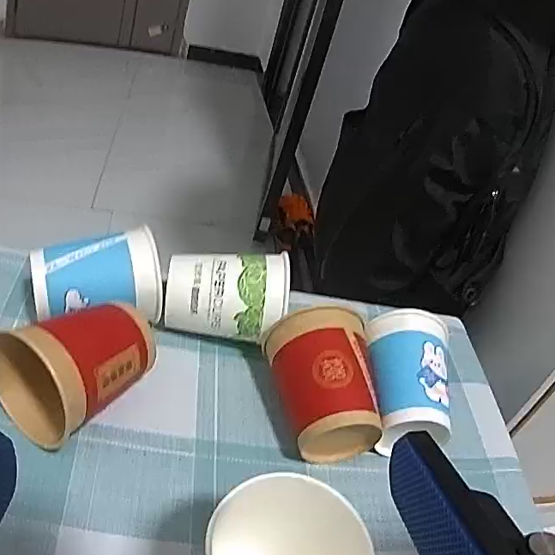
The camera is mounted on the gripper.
To spot the blue cup @ x=108, y=268 near the end of an edge-to-edge sweep of the photo, should the sweep begin at the left or right edge? Answer: right
For a narrow frame that holds only half the photo, right or left, which half should go in so the blue cup @ x=108, y=268 is included? Answer: left
